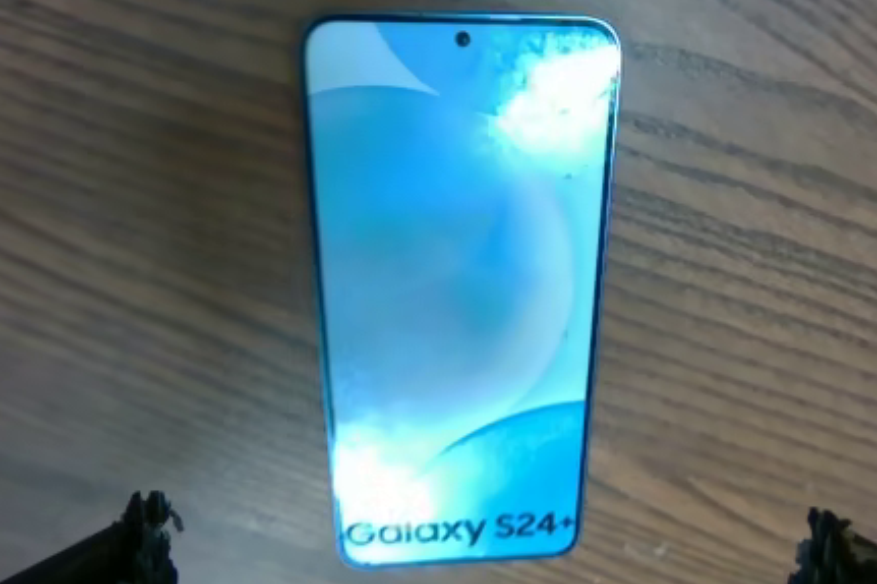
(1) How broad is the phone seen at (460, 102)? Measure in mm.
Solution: 74 millimeters
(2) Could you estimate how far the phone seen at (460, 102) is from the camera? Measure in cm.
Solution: 15.6 centimeters
